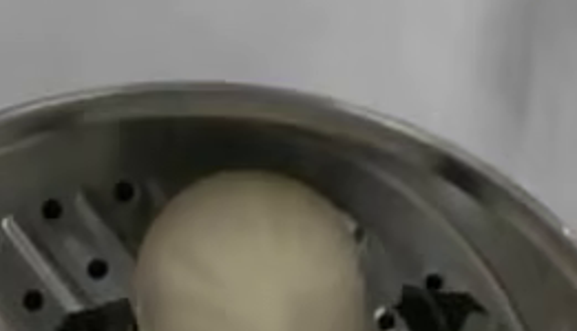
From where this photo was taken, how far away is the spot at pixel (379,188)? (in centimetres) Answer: 25.1 centimetres
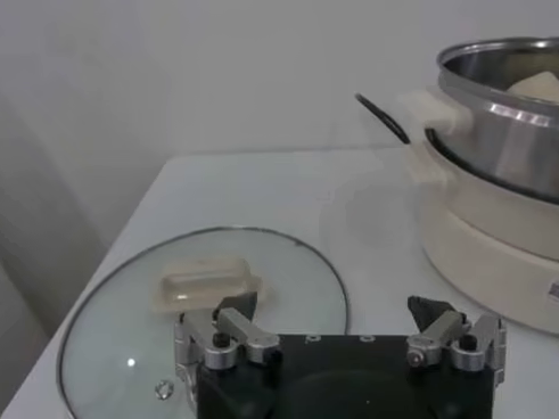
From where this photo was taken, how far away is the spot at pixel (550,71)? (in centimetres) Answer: 42.0 centimetres
